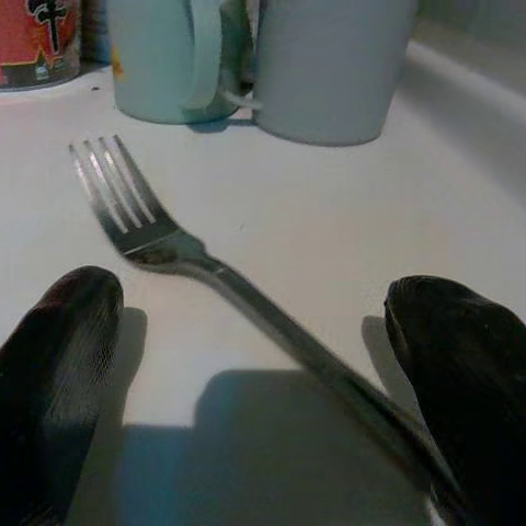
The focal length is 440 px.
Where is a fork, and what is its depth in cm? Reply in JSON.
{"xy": [134, 218], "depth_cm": 16.9}
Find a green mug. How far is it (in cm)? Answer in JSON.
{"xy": [180, 52], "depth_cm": 23.2}
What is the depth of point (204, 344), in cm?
12.0
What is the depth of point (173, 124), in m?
0.261
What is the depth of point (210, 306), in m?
0.132
